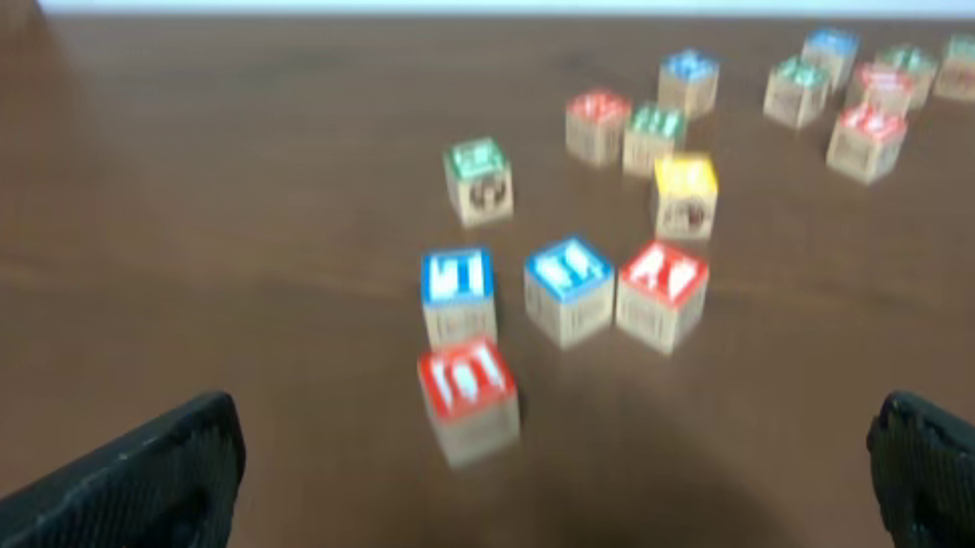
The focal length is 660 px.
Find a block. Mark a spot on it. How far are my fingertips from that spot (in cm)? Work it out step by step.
Where the fingertips would meet: at (544, 431), depth ~ 9.5 cm
Block: at (468, 381), depth ~ 24.2 cm
Forward = object depth - fingertip depth = 24.2 - 9.5 = 14.7 cm
Right of the fingertips ~ -3.0 cm
Down from the fingertips ~ 3.4 cm
Straight-line distance = sqrt(forward**2 + right**2 + down**2) = sqrt(14.7**2 + (-3.0)**2 + 3.4**2) = 15.4 cm
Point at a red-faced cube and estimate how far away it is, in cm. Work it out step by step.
Location: (597, 111)
Edges: (586, 159), (603, 90)
Span in pixels = sqrt((603 - 586)**2 + (159 - 90)**2) = 71 px
True span ~ 4.4 cm
Distance from the camera = focal length * true span / span in pixels = 660 * 4.4 / 71 = 40.9 cm
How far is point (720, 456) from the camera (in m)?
0.249
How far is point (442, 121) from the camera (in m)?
0.448
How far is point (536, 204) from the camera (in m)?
0.372
